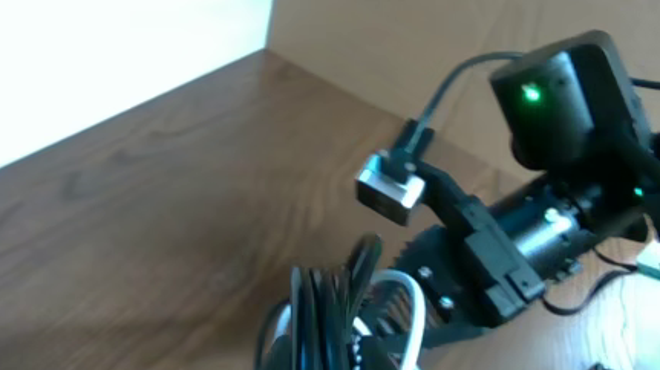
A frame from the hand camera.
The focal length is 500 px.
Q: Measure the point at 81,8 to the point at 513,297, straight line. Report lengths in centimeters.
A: 59.6 cm
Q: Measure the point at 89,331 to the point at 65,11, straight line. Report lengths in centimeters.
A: 37.2 cm
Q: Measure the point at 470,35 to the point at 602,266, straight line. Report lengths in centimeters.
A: 43.3 cm
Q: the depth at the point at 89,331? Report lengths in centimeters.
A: 48.3 cm
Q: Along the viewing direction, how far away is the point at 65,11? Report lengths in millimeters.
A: 586 mm
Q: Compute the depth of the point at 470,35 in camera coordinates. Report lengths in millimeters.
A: 834 mm
